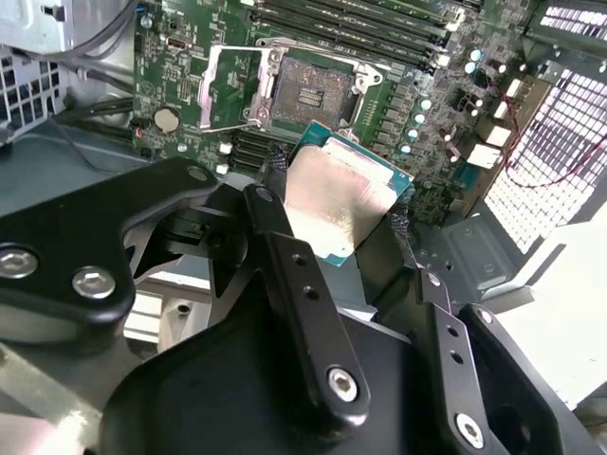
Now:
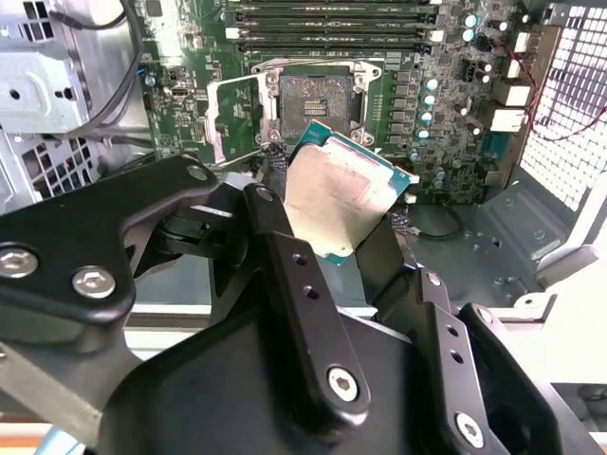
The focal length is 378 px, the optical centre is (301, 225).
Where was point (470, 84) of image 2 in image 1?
[459, 114]
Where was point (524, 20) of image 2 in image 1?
[521, 68]
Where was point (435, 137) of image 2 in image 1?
[415, 155]
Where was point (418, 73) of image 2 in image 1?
[416, 90]
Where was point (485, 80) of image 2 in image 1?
[473, 113]
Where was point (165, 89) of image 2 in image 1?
[161, 36]
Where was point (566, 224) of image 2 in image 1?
[514, 263]
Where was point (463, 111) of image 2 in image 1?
[446, 137]
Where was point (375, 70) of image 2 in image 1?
[376, 76]
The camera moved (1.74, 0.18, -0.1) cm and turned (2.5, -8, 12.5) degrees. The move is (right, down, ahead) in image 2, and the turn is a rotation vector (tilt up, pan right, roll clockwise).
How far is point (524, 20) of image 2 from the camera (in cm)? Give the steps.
Match in image 1: (521, 68)
Lens distortion: small
Corrected for the turn = (521, 68) rotated by (-2.5, 8, -12.5) degrees = (550, 21)
Parallax in x = 550 - 524 = 26 px
Pixels from centre = 550 - 301 = 249 px
Depth = (focal length * move right - pixels from centre * move ahead) / parallax = (378 * 1.74 - 249 * (-0.1)) / 26 = (657.72 - (-24.9)) / 26 = 682.62 / 26 = 26.3 cm
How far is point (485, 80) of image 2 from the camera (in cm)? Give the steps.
Match in image 1: (473, 113)
Lens distortion: small
Corrected for the turn = (473, 113) rotated by (-2.5, 8, -12.5) degrees = (509, 81)
Parallax in x = 509 - 485 = 24 px
Pixels from centre = 509 - 301 = 208 px
Depth = (focal length * move right - pixels from centre * move ahead) / parallax = (378 * 1.74 - 208 * (-0.1)) / 24 = (657.72 - (-20.8)) / 24 = 678.52 / 24 = 28.3 cm
